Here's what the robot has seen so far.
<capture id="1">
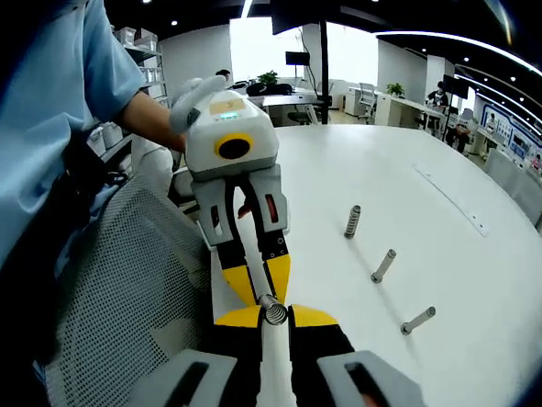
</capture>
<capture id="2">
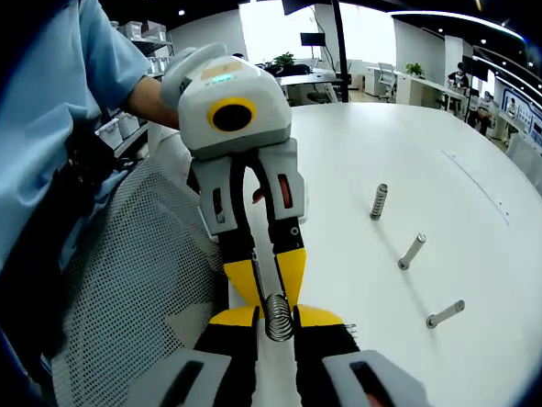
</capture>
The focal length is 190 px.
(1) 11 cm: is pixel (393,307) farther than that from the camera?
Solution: yes
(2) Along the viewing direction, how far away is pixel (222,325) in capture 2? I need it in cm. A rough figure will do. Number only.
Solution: 7
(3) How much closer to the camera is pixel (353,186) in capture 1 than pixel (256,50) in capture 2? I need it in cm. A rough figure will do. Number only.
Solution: 278
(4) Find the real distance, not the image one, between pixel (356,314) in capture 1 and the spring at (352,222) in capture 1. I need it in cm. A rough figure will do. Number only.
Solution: 13
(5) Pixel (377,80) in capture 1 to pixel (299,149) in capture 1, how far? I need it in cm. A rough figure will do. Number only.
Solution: 492
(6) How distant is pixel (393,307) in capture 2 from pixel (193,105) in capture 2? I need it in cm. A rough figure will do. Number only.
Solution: 25
